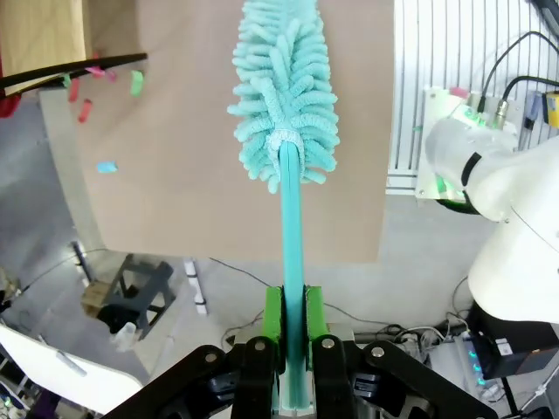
Point <238, 312> farther than the teal fluffy duster at <284, 78> by (metres)? 1.80
How far off is point <493, 61> from whoever took this picture (metres)? 0.49
Can you tell how far the scraps at <86, 111> is from the camera (metres)? 0.51
What's the distance to point <537, 334> from the camera position (metres)? 1.31
distance from camera to point <72, 171> (metres)? 1.63
Depth to point <163, 274>, please. Give it in metres. 1.81
distance from camera to point <341, 168> (metres)? 0.51
depth from camera for point <444, 374>
Give it in metres. 1.60
